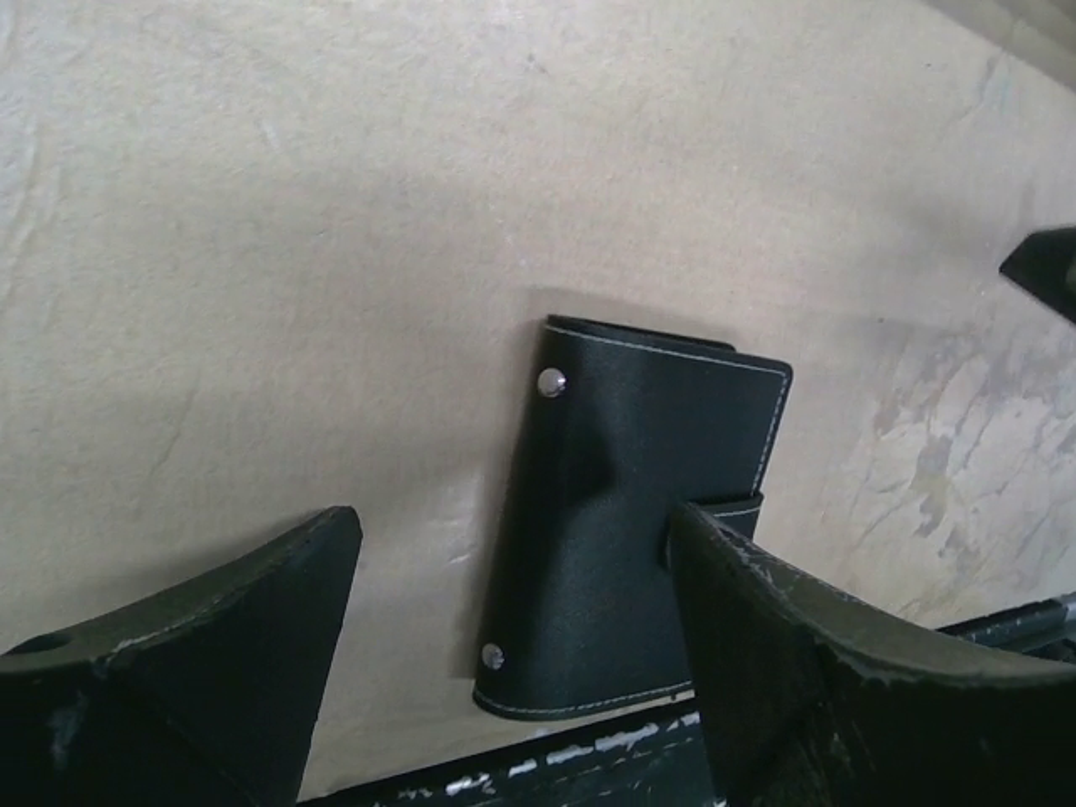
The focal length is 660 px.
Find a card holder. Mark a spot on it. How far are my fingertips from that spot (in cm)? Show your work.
Where the fingertips would meet: at (510, 519), depth ≈ 14.8 cm
Card holder: at (644, 421), depth ≈ 16.8 cm
Ahead = object depth - fingertip depth = 16.8 - 14.8 = 2.0 cm
Right of the fingertips ≈ 3.3 cm
Down from the fingertips ≈ -2.2 cm
Total distance = √(ahead² + right² + down²) = √(2.0² + 3.3² + (-2.2)²) = 4.4 cm
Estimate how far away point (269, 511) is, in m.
0.143
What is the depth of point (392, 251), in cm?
14.2
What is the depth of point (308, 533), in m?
0.121
